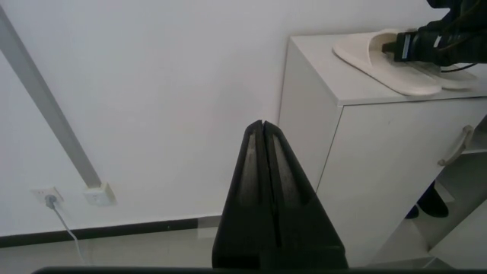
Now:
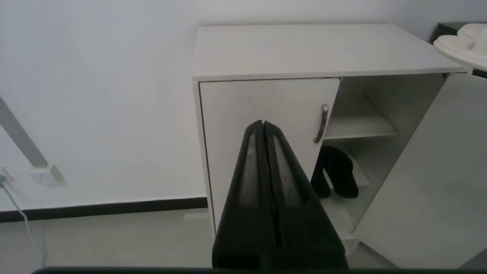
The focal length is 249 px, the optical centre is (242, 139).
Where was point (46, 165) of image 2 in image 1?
[100, 185]
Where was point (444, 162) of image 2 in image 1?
out of view
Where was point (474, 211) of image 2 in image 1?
out of view
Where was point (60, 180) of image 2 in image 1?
[112, 199]
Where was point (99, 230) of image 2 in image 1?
[149, 249]
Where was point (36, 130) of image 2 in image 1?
[95, 149]
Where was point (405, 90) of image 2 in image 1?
out of view
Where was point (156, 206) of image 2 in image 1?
[207, 222]
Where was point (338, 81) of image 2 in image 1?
out of view
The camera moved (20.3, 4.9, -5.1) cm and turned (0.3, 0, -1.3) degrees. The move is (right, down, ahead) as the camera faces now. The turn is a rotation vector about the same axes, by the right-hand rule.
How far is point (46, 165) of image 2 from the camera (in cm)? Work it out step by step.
Match in image 1: (100, 185)
Lens distortion: small
Corrected for the turn = (100, 185) rotated by (-0.3, 0, 1.3) degrees = (99, 183)
Shift in x = 99 - 46 = 53 px
Pixels from centre = 99 - 242 = -143 px
Depth = (focal length * move right - pixels from centre * move ahead) / shift = (249 * 20.3 - (-143) * (-5.1)) / 53 = (5054.7 - 729.3) / 53 = 4325.4 / 53 = 81.6 cm
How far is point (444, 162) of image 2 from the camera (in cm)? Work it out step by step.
Match in image 1: out of view, so can't triangulate
Depth by eye: about 53.2 cm
